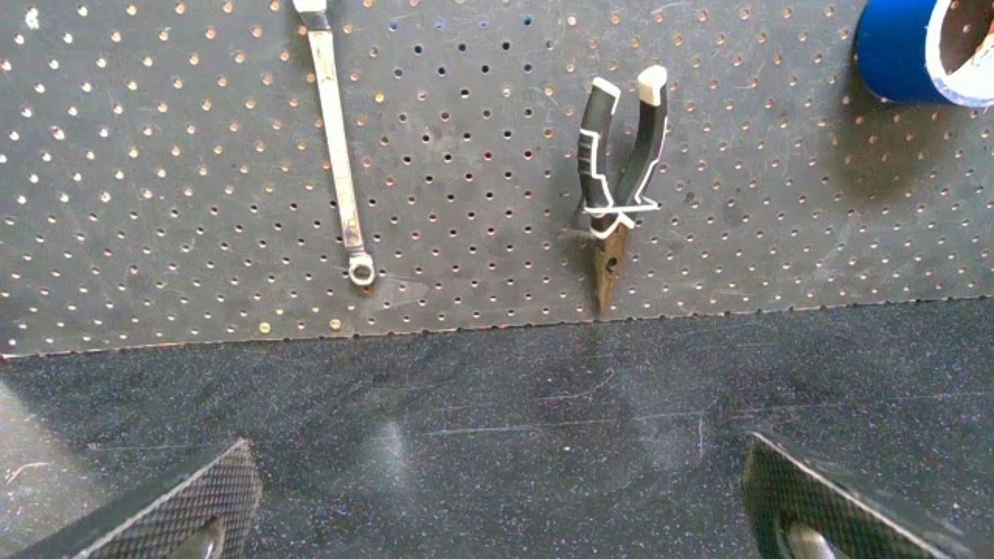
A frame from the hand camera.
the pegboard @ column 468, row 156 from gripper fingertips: 25.6 cm
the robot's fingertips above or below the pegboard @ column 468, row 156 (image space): below
